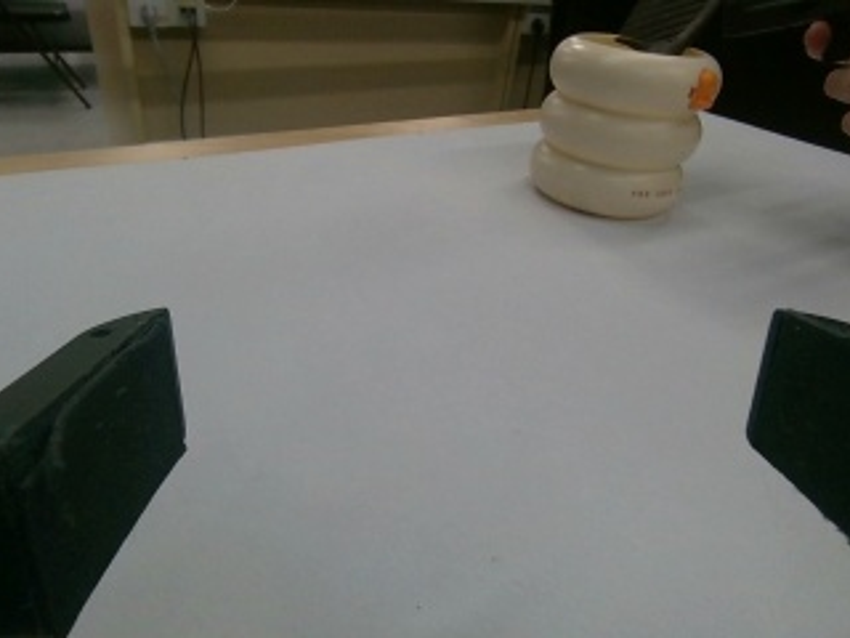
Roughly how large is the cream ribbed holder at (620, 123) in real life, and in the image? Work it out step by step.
Actual size ~ 9.4 cm
Edges: (608, 214), (639, 52)
Size in pixels = sqrt((639 - 608)**2 + (214 - 52)**2) = 165 px
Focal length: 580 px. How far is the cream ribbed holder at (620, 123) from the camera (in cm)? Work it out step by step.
Distance = focal length * actual size / size in pixels = 580 * 9.4 / 165 = 33.0 cm
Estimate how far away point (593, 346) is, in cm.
25.6
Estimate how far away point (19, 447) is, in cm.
5.8
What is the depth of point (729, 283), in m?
0.322
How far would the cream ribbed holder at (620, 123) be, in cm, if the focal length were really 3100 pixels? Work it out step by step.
Distance = focal length * actual size / size in pixels = 3100 * 9.4 / 165 = 176.6 cm
